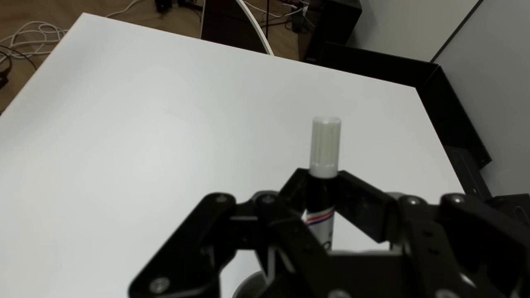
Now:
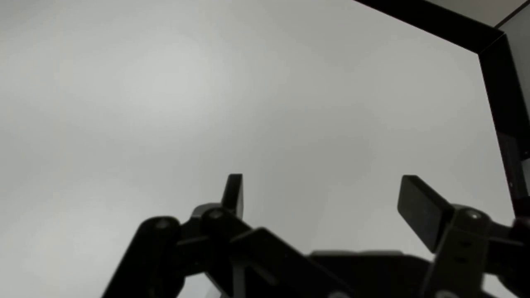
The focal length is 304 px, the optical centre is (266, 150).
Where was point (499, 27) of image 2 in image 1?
[434, 61]
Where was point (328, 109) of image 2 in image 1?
[298, 154]
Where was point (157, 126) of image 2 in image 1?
[158, 193]
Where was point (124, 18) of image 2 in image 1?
[120, 112]
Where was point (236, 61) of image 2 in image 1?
[215, 129]
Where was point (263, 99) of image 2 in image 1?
[243, 155]
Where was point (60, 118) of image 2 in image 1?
[78, 200]
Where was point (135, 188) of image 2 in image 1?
[147, 246]
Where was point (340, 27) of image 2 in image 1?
[296, 87]
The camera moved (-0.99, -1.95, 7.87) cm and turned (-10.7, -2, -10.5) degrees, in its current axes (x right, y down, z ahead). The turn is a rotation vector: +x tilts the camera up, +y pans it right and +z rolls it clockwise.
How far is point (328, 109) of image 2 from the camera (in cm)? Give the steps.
Match in image 1: (298, 154)
Lens distortion: small
With the camera's turn undone = (298, 154) rotated by (10.7, 2, 10.5) degrees = (313, 104)
Disparity in x = 313 - 328 = -15 px
Pixels from centre = 313 - 266 = 47 px
Depth = (focal length · move right - pixels from centre · move ahead) / disparity = (304 · (-0.99) - 47 · 7.87) / (-15) = (-300.96 - 369.89) / (-15) = -670.85 / (-15) = 44.7 cm
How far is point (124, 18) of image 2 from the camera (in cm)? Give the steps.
Match in image 1: (120, 112)
Lens distortion: small
With the camera's turn undone = (120, 112) rotated by (10.7, 2, 10.5) degrees = (141, 27)
Disparity in x = 141 - 124 = 17 px
Pixels from centre = 141 - 266 = -125 px
Depth = (focal length · move right - pixels from centre · move ahead) / disparity = (304 · (-0.99) - (-125) · 7.87) / 17 = (-300.96 - (-983.75)) / 17 = 682.79 / 17 = 40.2 cm
